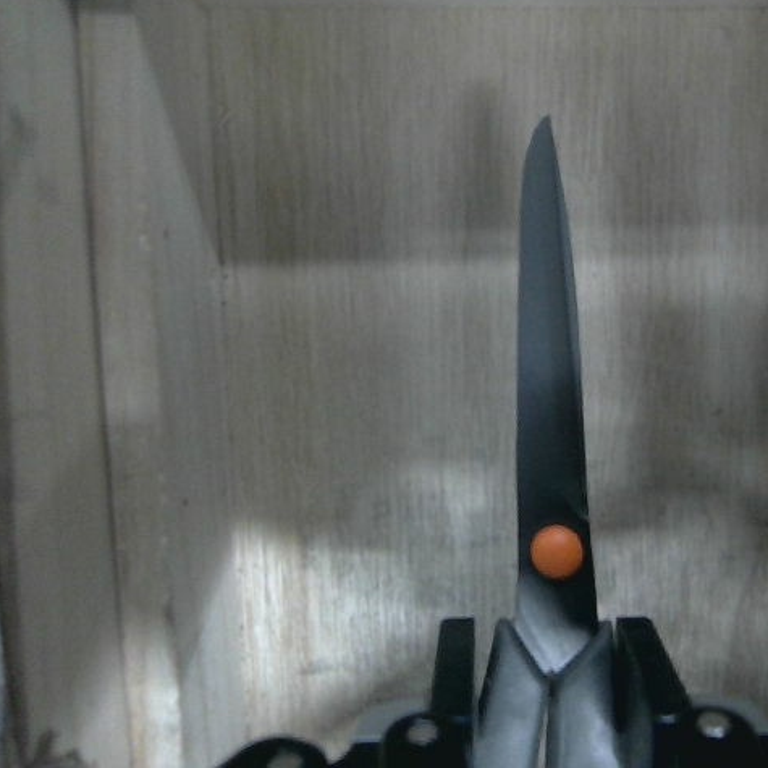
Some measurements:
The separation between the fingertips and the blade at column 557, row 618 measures 2.4 cm.
